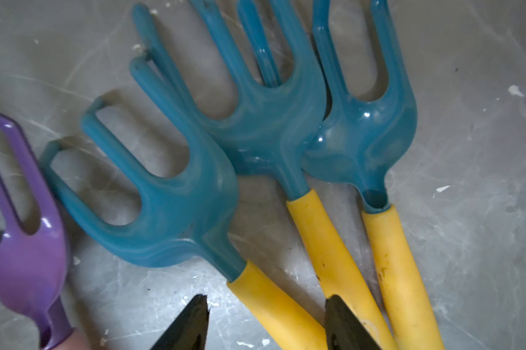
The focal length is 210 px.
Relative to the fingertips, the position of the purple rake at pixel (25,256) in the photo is higher.
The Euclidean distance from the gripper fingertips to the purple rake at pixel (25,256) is 121 millimetres.
